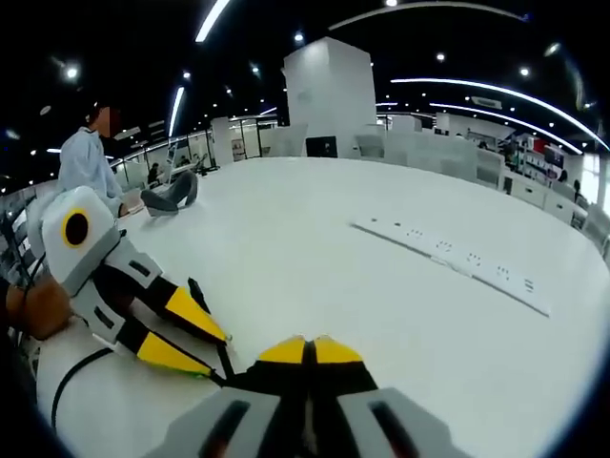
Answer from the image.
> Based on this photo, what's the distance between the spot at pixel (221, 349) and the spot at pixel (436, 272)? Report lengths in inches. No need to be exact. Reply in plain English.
Best guess: 8 inches.
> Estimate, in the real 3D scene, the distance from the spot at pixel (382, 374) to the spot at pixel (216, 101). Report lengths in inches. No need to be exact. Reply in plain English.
Roughly 249 inches in a straight line.
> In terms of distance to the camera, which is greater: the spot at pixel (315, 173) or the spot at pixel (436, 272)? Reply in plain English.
It's the spot at pixel (315, 173).
